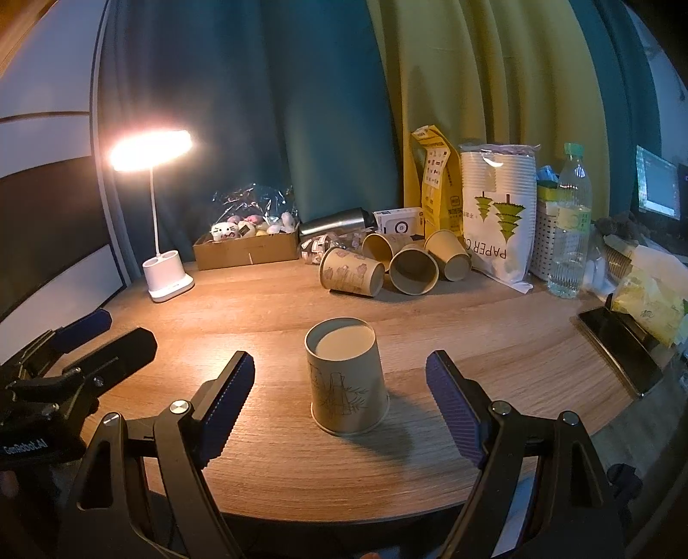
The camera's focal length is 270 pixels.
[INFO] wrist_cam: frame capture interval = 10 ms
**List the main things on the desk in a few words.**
Lamp, paper cups, cardboard box, yellow bag, bottle, phone

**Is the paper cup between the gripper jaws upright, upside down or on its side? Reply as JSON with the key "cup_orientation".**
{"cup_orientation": "upside down"}

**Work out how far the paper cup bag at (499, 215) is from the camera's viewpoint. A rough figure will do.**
It's about 355 mm away.

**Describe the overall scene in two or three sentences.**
A wooden desk stands in front of blue and yellow-green curtains, with a glowing white lamp on the left. Several objects are gathered along the back of the desk, including paper cups, a yellow bag and a plastic bottle. Black gripper jaws reach in from the bottom, on either side of a paper cup.

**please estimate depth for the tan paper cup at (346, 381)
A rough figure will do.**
Around 179 mm.

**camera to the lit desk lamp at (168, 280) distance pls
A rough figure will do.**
About 487 mm from the camera.

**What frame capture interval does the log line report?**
The log line reports a frame capture interval of 10 ms.

